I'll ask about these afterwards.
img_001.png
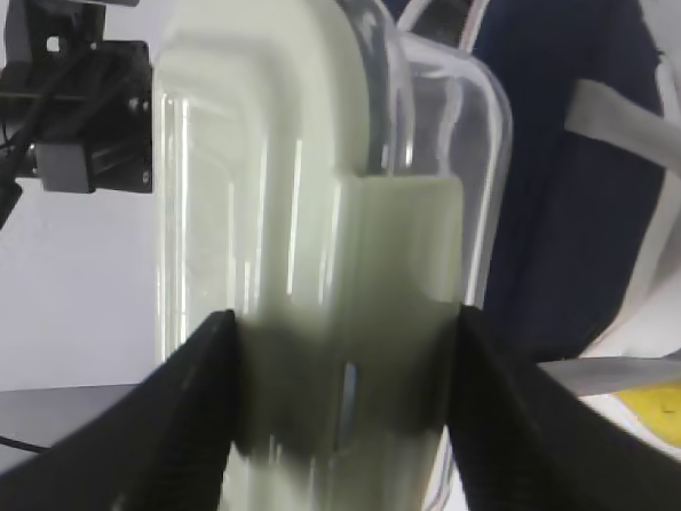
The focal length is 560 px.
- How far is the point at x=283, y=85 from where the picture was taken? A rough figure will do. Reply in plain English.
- The point at x=283, y=85 sits about 92 mm away.
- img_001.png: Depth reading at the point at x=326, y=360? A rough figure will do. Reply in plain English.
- About 93 mm from the camera.
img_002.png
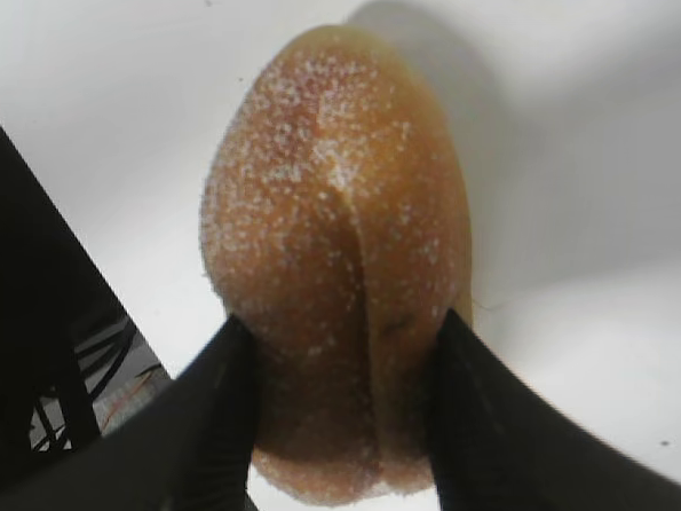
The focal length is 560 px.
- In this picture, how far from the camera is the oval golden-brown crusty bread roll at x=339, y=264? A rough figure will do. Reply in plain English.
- The depth is 97 mm.
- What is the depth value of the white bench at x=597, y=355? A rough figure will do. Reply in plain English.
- Depth: 160 mm.
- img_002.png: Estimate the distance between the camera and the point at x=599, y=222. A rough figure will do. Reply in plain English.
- 143 mm, roughly.
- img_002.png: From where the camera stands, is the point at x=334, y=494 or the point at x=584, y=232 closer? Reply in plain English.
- The point at x=334, y=494 is closer to the camera.
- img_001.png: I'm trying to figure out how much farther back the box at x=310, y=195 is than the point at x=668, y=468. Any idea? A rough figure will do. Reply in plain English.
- About 22 mm further away.
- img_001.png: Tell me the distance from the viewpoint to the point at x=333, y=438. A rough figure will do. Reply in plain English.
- 97 mm, roughly.
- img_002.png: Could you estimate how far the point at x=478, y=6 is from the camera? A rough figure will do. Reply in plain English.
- That's 130 mm.
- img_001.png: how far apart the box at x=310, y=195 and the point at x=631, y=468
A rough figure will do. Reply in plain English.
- Estimated: 56 mm.
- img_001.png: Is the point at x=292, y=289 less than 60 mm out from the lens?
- No.
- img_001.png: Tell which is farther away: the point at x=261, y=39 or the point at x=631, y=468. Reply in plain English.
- That's the point at x=261, y=39.
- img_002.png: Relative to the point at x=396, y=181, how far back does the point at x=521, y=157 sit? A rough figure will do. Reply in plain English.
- The point at x=521, y=157 is farther by 48 mm.
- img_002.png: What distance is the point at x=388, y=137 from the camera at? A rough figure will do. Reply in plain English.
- The depth is 95 mm.
